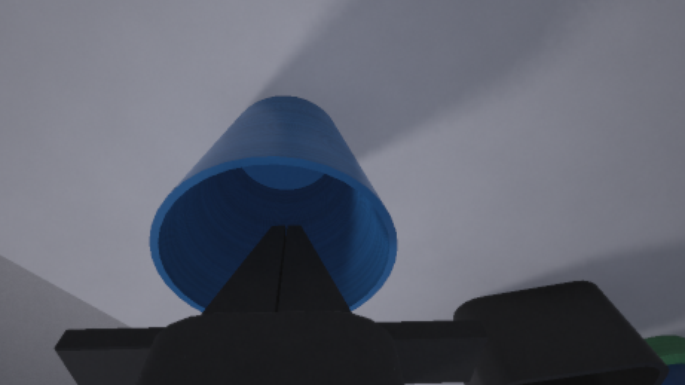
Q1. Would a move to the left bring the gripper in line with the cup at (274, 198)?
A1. Yes.

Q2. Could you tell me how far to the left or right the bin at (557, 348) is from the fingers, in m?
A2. Best guess: 0.19 m right.

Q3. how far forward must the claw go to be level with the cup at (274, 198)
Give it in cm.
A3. Around 6 cm to go.

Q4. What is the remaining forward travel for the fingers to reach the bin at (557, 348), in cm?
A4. 3 cm ahead.

